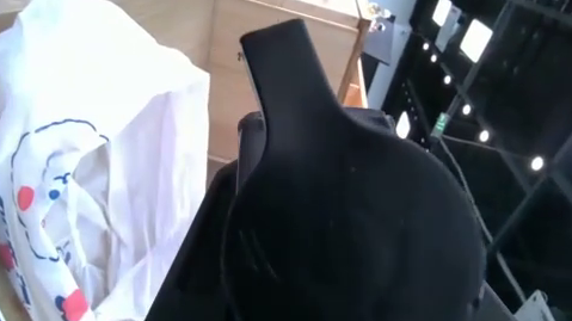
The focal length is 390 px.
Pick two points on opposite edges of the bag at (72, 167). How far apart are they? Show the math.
Real span ≈ 21.9 cm
Opposite edges: (15, 289), (139, 26)
Apparent span = √((139 − 15)² + (289 − 26)²) = 291 px
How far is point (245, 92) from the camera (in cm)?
71.7
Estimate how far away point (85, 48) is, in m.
0.248
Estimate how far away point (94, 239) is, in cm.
42.9
